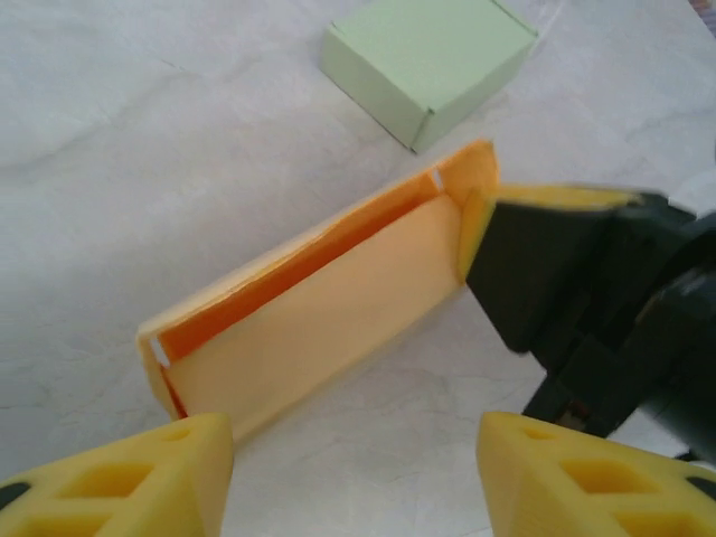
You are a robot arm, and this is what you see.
What's the camera's distance to pixel column 324, row 436?
245 millimetres

Which one is closer to the lens, pixel column 253, row 481 or pixel column 335, row 159, in this image?
Pixel column 253, row 481

Work out how far pixel column 448, row 161 is from pixel column 453, row 520.
194 millimetres

If I drew a straight line from pixel column 335, row 159 to pixel column 31, row 376, how long would it be?
227 millimetres

Which is the closer of the two, pixel column 31, row 376 or pixel column 448, row 161?
Pixel column 448, row 161

What distance is pixel column 453, row 520 from the camera at?
241 millimetres

